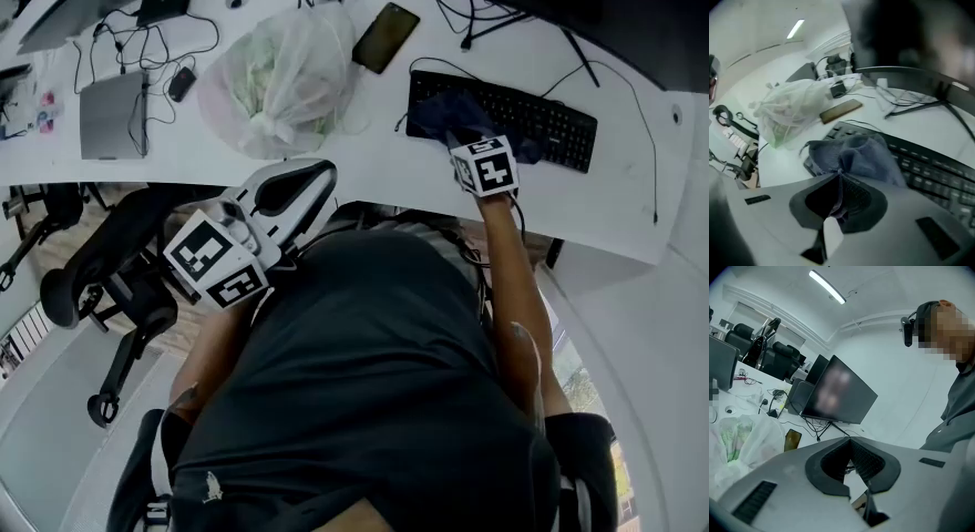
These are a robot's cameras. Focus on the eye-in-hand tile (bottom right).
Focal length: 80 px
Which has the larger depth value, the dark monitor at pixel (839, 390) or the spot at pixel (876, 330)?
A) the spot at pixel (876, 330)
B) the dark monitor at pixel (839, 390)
A) the spot at pixel (876, 330)
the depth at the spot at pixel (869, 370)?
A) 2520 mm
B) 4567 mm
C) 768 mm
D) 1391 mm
D) 1391 mm
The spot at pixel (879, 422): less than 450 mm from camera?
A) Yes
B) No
B) No
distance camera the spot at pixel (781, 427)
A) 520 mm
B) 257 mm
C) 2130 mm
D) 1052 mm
B) 257 mm
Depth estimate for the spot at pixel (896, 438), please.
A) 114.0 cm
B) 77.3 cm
B) 77.3 cm
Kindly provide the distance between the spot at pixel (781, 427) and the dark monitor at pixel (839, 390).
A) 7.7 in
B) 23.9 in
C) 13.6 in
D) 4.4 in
C) 13.6 in
